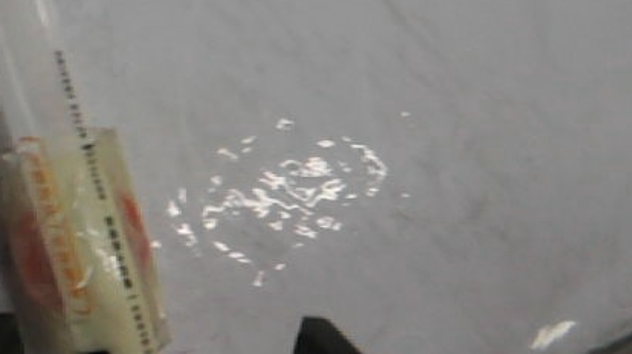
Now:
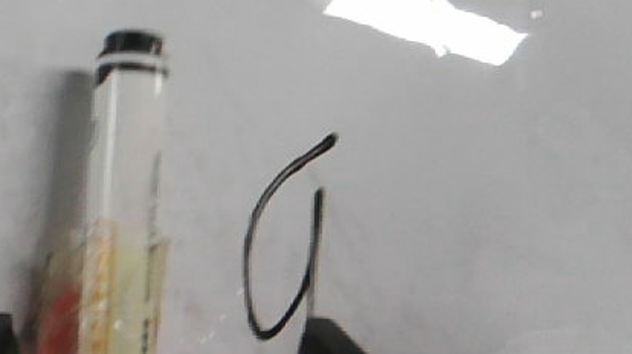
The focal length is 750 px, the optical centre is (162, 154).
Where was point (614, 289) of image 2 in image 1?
out of view
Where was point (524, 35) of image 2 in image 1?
out of view
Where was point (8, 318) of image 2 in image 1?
on the gripper
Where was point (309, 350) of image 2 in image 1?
on the gripper
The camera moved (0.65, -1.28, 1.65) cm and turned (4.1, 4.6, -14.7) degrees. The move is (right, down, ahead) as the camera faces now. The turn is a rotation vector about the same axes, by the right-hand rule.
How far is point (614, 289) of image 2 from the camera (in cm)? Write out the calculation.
Match in image 1: out of view, so can't triangulate
Estimated depth ≈ 32.1 cm
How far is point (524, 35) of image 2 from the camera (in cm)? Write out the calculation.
Match in image 1: out of view, so can't triangulate
Estimated depth ≈ 28.2 cm
